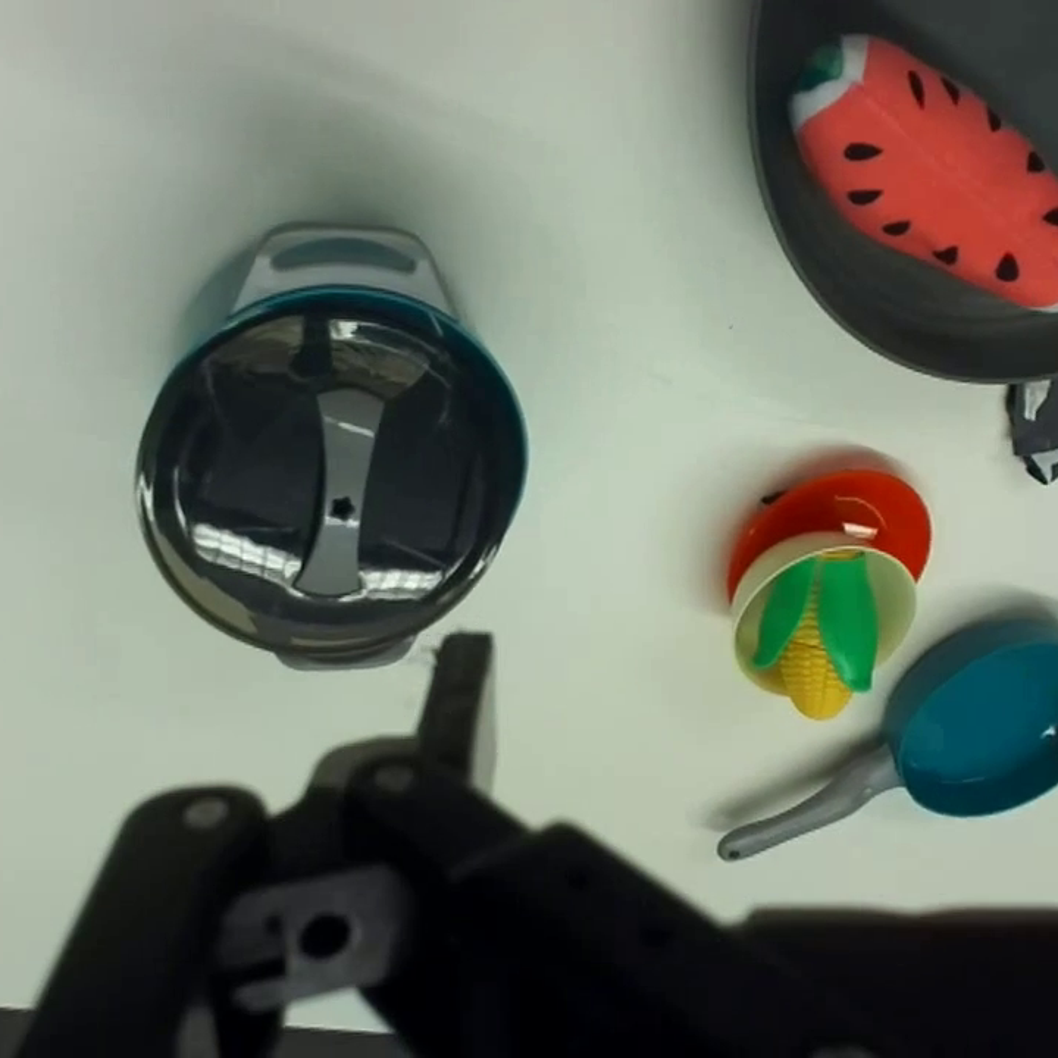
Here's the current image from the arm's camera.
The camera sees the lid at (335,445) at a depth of 0.32 meters.
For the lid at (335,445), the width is 0.12 meters.
